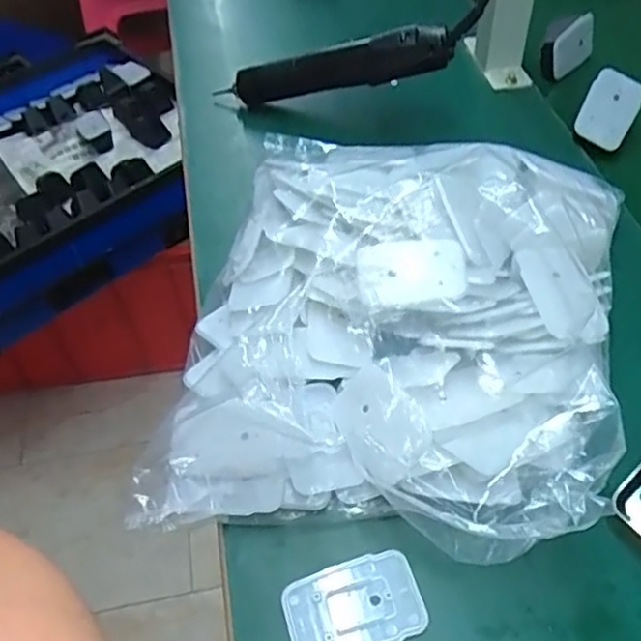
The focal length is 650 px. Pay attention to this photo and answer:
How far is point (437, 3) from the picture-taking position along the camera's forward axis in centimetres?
86.3

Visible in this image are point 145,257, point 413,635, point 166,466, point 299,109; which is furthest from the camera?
point 145,257

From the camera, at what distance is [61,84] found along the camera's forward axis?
46.31 inches

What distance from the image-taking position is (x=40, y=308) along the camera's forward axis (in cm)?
94.4

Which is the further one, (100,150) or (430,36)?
(100,150)

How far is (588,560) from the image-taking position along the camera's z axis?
35.3cm

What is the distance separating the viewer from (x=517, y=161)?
495 mm

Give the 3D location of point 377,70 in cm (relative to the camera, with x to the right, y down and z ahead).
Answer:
(5.1, -22.4, 58.6)

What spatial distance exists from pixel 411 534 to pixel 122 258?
2.431 ft

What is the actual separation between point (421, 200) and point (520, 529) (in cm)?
21.4

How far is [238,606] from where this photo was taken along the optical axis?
345 millimetres

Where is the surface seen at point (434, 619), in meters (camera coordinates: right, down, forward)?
(0.059, 0.154, 0.336)

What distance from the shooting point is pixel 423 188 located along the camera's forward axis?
17.36 inches

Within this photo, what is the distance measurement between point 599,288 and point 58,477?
3.528 ft

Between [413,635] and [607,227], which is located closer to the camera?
[413,635]

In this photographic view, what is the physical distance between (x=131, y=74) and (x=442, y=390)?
3.336ft

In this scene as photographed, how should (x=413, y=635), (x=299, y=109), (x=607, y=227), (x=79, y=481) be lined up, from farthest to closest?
(x=79, y=481), (x=299, y=109), (x=607, y=227), (x=413, y=635)

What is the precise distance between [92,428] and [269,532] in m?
0.984

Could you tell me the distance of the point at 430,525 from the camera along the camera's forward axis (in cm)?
34.4

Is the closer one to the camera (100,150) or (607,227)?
(607,227)

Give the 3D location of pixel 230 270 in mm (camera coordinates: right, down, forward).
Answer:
(-63, -35, 460)

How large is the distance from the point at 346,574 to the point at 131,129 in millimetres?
927

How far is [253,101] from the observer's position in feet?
2.060
